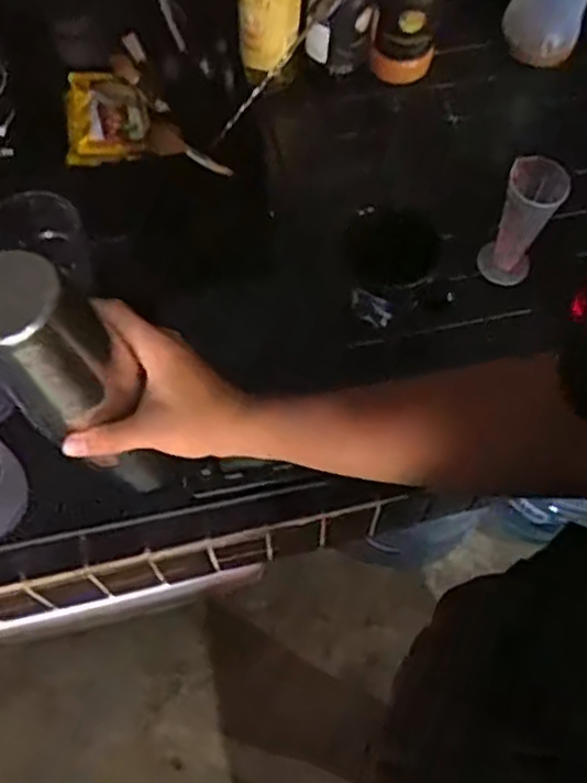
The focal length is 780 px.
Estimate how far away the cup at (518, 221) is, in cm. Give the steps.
Edge pixels: (547, 158), (500, 286)
Actual span: about 13.0 cm
Apparent span = sqrt((547 - 500)^2 + (286 - 158)^2) = 136 px
Distance = focal length * actual span / apparent span = 780 * 13.0 / 136 = 74.6 cm
